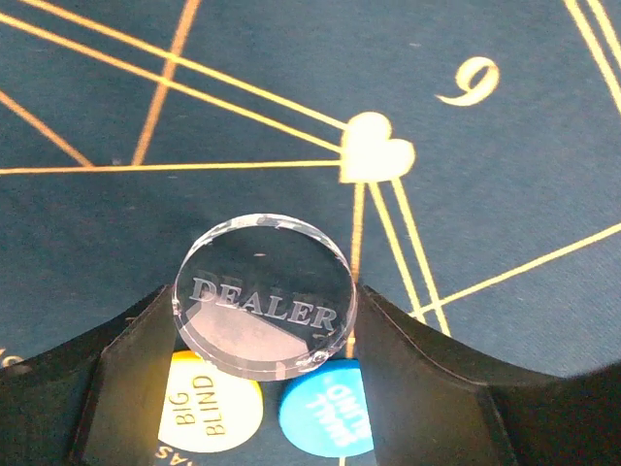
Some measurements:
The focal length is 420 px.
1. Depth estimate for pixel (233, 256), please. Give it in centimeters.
Approximately 14.1 centimeters.
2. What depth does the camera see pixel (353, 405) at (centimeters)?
Approximately 16.8 centimeters.
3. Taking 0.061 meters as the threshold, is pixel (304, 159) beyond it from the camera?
Yes.
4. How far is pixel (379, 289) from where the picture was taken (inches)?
Approximately 6.0 inches.
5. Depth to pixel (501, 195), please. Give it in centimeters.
Approximately 14.1 centimeters.
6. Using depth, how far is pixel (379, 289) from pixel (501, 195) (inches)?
Approximately 2.0 inches.
